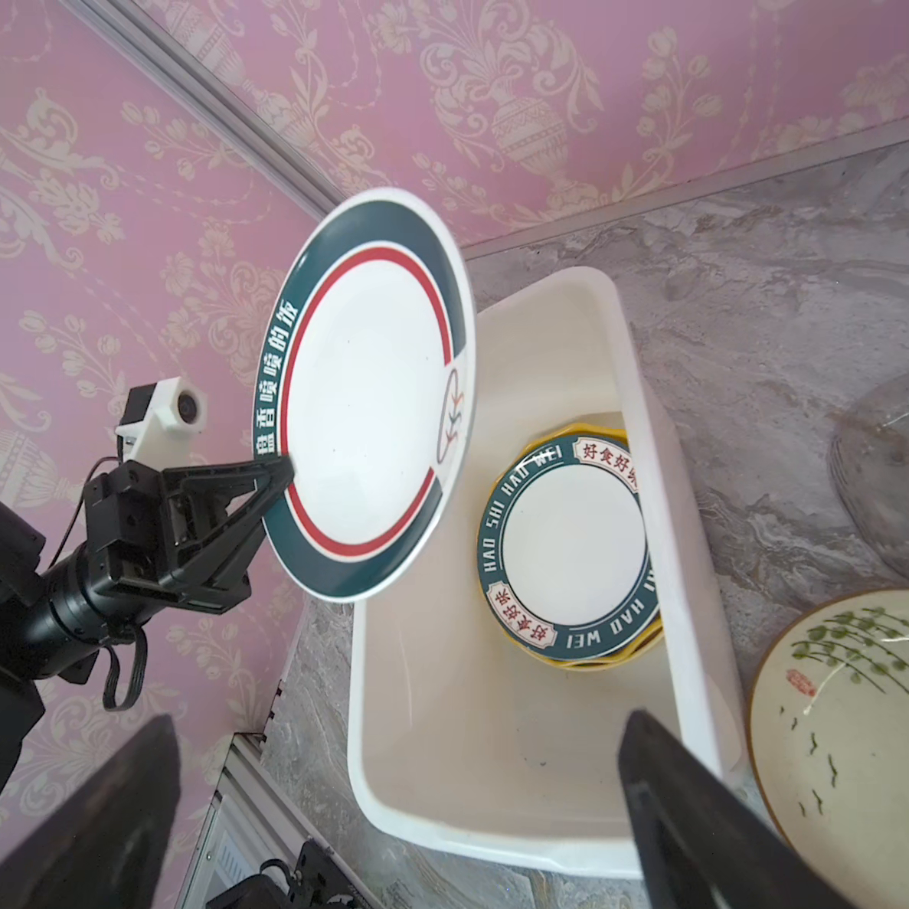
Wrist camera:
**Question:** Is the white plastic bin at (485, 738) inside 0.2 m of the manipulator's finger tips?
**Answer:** Nope

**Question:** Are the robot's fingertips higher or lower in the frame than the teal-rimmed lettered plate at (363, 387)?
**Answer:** Lower

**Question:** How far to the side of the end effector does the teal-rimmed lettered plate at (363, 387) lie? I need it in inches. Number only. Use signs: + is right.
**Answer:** -0.5

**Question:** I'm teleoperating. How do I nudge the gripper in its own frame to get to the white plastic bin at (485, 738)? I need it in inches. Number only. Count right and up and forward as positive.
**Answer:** [3.1, -12.6, 9.0]

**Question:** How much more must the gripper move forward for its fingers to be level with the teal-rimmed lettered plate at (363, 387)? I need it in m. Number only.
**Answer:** 0.187

